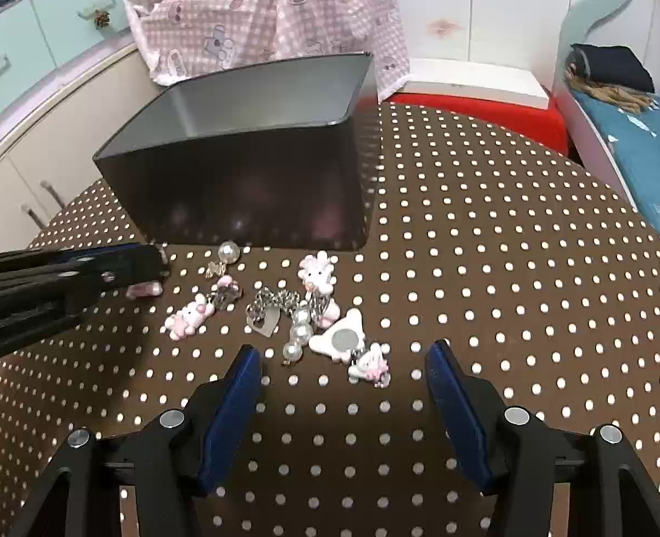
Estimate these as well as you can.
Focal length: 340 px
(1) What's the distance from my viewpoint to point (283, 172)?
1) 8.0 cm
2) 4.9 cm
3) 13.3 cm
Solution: 3
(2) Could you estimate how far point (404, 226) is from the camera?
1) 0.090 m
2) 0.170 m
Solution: 2
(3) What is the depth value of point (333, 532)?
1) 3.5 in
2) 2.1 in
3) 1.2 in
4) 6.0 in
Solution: 1
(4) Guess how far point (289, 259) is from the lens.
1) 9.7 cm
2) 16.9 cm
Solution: 2
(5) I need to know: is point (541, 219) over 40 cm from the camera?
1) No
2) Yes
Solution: 1
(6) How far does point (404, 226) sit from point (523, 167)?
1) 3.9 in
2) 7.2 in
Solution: 1
